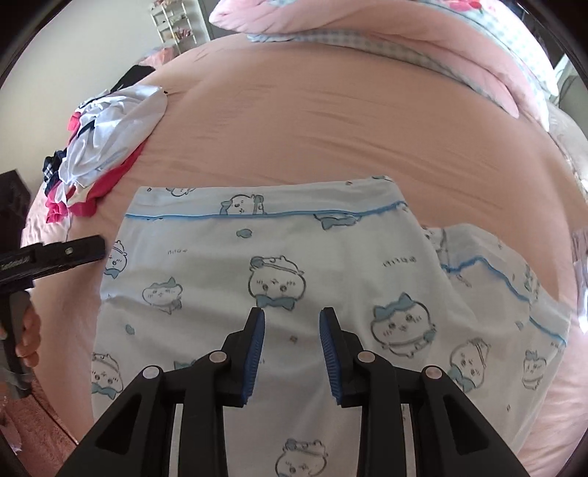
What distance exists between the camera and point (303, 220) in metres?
0.171

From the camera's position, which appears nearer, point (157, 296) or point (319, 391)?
point (319, 391)

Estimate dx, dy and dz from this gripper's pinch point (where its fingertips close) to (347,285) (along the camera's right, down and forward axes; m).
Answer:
(0.033, -0.016, 0.014)

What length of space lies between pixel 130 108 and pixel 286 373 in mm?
464

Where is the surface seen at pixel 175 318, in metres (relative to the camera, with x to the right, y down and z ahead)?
(-0.086, 0.047, 0.146)

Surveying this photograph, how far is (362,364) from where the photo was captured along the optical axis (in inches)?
2.84

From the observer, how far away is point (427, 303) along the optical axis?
12.6 cm

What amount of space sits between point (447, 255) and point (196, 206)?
0.697ft

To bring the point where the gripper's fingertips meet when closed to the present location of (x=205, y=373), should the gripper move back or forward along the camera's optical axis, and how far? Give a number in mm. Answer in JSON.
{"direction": "back", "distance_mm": 61}

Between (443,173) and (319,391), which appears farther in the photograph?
(443,173)

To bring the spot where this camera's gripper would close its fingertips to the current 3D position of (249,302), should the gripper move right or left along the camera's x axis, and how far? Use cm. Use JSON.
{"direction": "left", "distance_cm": 3.1}

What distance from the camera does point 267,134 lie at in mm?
227

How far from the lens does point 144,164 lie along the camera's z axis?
238mm

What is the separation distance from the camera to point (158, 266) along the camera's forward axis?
166mm

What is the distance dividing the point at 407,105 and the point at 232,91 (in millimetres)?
275

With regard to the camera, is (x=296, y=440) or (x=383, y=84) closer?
(x=296, y=440)

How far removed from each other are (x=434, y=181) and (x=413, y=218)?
6.3 cm

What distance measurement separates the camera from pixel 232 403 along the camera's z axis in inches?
2.48

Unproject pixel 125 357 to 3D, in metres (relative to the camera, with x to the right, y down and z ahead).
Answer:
(-0.136, 0.083, 0.133)

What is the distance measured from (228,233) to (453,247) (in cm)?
17.6

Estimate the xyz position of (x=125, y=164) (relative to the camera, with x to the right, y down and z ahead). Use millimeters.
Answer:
(-236, -126, 238)

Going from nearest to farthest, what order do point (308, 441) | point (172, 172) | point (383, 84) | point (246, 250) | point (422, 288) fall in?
point (308, 441)
point (422, 288)
point (246, 250)
point (172, 172)
point (383, 84)

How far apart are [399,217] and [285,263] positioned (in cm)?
9.1

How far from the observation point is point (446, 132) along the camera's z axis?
21.2cm

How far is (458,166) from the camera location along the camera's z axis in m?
0.185

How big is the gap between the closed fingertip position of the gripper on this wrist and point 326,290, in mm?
28

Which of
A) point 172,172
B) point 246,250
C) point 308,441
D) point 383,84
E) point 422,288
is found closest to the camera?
point 308,441
